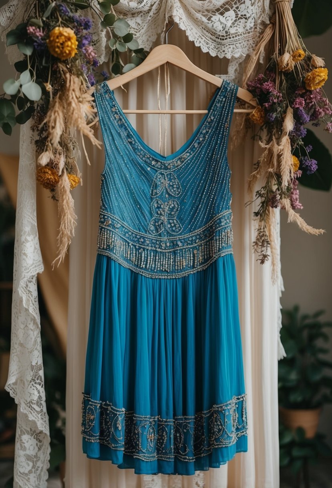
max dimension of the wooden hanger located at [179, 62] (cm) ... 43
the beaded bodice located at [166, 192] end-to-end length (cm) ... 55
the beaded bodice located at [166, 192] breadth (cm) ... 35
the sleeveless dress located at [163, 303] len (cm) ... 106
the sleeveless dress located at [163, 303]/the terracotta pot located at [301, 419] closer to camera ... sleeveless dress
